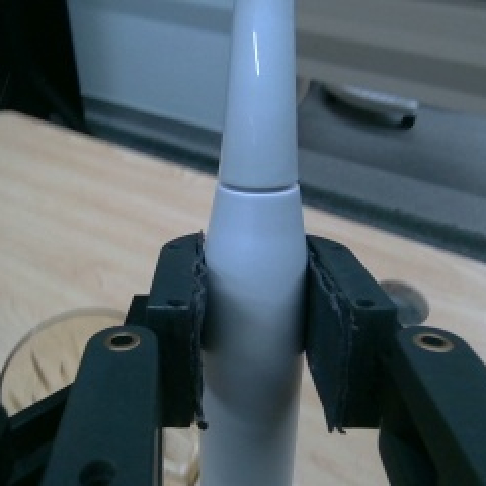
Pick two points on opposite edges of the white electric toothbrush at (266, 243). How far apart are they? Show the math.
Real span ≈ 2.1 cm
Endpoints: (205, 242), (304, 244)
Span in the image = √((304 − 205)² + (244 − 242)²) = 99 px
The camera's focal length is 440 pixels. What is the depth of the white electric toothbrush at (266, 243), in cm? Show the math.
Distance = focal length × real span / span in the image = 440 × 2.1 / 99 = 9.3 cm
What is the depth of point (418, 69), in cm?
115.6
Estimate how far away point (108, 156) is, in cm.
52.2
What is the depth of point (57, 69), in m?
1.342
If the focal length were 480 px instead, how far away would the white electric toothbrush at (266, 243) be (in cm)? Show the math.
Distance = focal length × real span / span in the image = 480 × 2.1 / 99 = 10.2 cm
